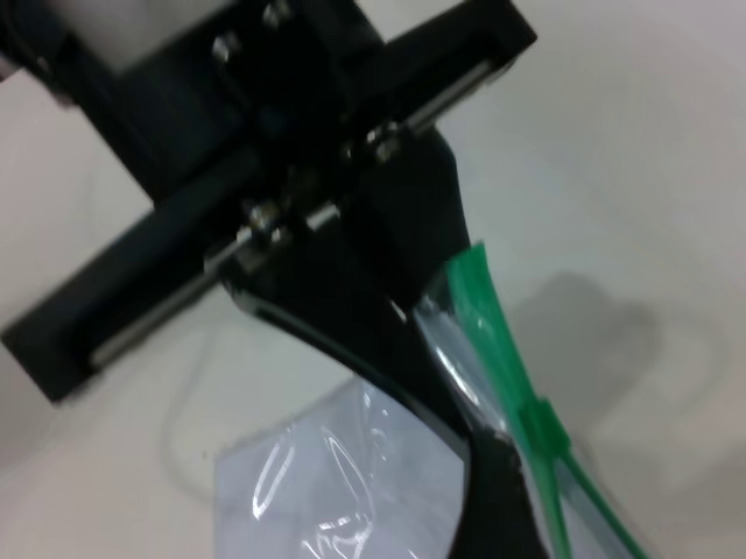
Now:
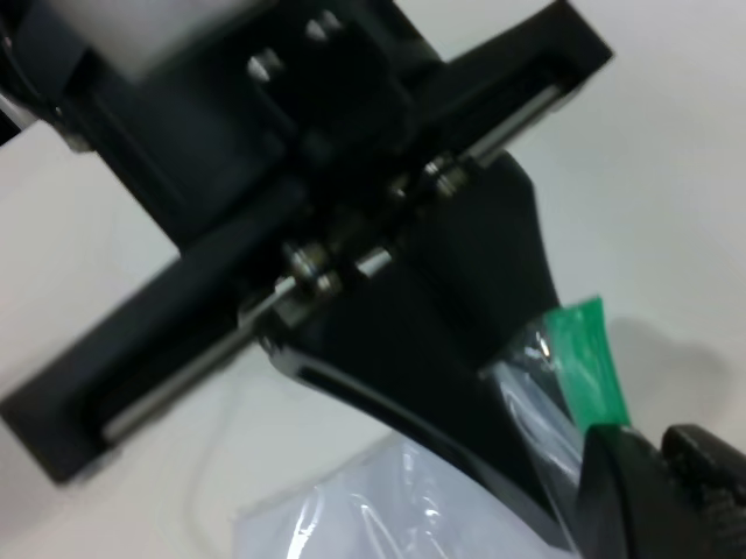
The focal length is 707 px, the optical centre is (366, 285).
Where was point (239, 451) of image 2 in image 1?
[215, 392]
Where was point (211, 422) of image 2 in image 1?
[189, 366]
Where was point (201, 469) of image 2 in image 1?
[180, 409]
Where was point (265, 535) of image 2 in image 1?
[239, 466]
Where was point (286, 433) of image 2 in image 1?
[259, 376]
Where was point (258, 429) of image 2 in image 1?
[233, 372]
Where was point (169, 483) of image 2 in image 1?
[150, 422]
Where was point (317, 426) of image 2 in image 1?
[288, 369]
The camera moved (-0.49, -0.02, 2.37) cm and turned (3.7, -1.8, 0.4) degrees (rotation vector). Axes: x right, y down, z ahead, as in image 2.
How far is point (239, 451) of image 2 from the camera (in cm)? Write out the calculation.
Same point in image 1: (215, 392)
Lens distortion: small
Without the rotation = (215, 392) rotated by (-3.7, 1.8, -0.4) degrees = (237, 439)
Disparity in y = 439 - 451 = -12 px
Pixels from centre = 439 - 285 = 154 px
Depth = (focal length * move down - pixels from centre * move ahead) / disparity = (707 * (-0.02) - 154 * 2.37) / (-12) = (-14.14 - 364.98) / (-12) = -379.12 / (-12) = 31.6 cm
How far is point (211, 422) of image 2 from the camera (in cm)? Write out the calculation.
Same point in image 1: (189, 366)
Lens distortion: small
Without the rotation = (189, 366) rotated by (-3.7, 1.8, -0.4) degrees = (212, 413)
Disparity in y = 413 - 422 = -9 px, too small to triangulate
Depth: about 33.7 cm
